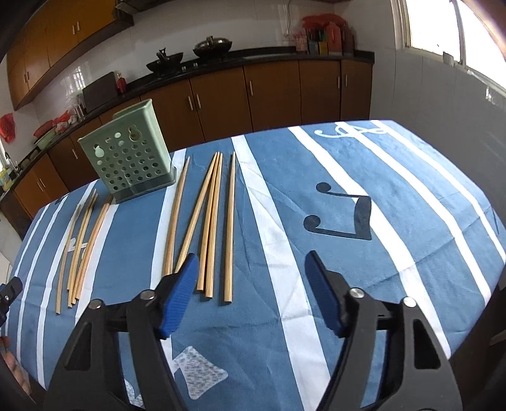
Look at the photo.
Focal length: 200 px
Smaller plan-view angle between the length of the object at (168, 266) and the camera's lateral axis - 82 deg
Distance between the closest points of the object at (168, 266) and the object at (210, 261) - 0.04 m
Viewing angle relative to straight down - 46 deg
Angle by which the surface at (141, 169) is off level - 87 deg
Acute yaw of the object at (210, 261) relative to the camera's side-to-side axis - 87 deg
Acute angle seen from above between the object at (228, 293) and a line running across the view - 88 deg
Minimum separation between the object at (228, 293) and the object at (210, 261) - 0.01 m
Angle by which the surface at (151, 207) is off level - 0 deg
